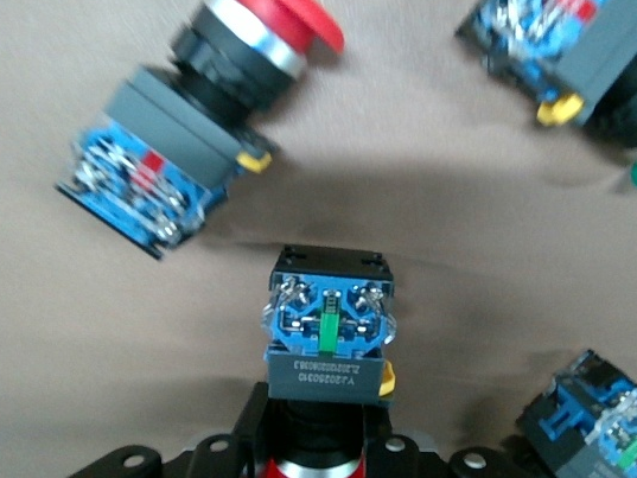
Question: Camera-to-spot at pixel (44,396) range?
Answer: 6.6 inches

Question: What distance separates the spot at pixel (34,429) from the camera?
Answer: 6.7 inches

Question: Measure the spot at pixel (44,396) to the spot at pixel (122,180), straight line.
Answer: 3.8 inches

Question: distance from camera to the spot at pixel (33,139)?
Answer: 5.7 inches

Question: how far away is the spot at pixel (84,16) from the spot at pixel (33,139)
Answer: 1.6 inches

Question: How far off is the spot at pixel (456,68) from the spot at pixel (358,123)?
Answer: 1.3 inches

